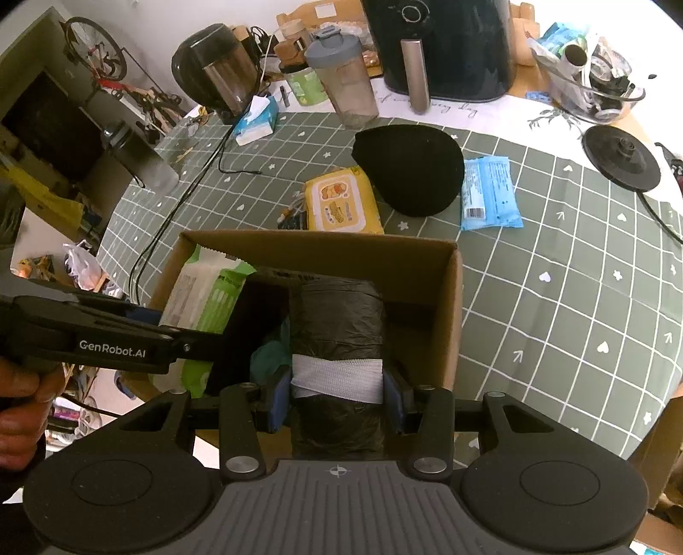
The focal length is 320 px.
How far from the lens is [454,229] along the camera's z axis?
0.37m

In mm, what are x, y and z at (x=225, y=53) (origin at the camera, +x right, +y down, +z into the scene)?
(-257, -556, 541)

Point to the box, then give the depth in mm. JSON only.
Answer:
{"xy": [448, 308], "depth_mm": 184}

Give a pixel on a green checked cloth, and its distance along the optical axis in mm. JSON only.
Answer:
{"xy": [555, 278], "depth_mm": 304}

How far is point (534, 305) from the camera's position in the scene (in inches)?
11.90

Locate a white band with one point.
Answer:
[337,378]

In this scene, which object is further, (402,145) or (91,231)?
(91,231)

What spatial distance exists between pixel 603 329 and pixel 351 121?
19.60 inches

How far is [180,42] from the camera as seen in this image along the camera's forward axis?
110.3cm

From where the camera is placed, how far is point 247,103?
0.66 metres

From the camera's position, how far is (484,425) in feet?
0.26

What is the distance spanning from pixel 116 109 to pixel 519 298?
12.652 feet

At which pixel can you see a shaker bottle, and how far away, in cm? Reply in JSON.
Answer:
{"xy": [346, 81], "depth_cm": 42.0}

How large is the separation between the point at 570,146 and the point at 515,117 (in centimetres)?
10.8

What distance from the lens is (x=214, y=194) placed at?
57.9cm

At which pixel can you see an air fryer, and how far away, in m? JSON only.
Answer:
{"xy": [444, 43], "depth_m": 0.363}

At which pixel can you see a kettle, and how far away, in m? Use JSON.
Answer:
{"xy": [214, 73], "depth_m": 0.564}

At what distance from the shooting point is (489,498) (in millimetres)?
44

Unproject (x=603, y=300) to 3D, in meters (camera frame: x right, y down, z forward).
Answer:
(0.302, 0.004, 0.271)

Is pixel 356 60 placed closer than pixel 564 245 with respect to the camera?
No

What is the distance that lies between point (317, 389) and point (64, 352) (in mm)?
114

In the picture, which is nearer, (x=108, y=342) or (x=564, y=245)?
(x=108, y=342)

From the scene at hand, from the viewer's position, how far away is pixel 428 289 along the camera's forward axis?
0.798ft
